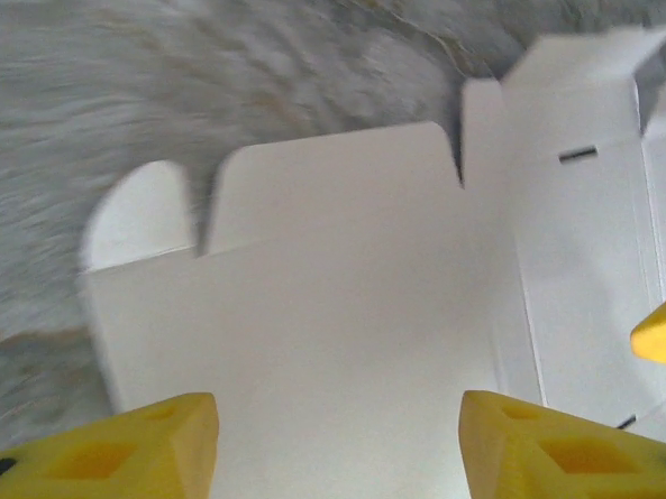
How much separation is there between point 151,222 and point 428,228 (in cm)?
13.2

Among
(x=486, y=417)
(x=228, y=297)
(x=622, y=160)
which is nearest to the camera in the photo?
(x=486, y=417)

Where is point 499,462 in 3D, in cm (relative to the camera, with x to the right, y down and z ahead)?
(2.7, 3.5, 7.2)

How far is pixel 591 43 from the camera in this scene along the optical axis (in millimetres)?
316

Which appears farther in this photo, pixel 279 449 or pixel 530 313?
pixel 530 313

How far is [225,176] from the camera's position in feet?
0.55

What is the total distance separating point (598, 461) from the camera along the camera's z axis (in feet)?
0.23

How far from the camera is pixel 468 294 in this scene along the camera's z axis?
238mm

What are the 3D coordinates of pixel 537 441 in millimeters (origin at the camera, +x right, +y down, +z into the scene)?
(32, 30, 68)

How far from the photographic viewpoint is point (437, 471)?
22.2 centimetres

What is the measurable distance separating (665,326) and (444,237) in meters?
0.11

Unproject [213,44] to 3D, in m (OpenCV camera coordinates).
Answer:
(-0.045, -0.078, 0.166)

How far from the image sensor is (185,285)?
15.8cm

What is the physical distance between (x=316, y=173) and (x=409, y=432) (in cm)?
13.1

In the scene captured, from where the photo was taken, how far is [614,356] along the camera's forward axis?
1.057 feet

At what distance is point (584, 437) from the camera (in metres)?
0.07

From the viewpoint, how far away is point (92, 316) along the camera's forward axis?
141mm

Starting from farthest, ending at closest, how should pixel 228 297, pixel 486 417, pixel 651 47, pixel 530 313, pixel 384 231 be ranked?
pixel 651 47
pixel 530 313
pixel 384 231
pixel 228 297
pixel 486 417

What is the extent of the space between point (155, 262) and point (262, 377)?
0.198 ft

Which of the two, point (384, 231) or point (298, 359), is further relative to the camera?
point (384, 231)

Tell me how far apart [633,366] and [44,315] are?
1.270ft

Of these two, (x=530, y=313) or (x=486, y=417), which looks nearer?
(x=486, y=417)

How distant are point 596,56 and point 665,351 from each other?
0.720ft
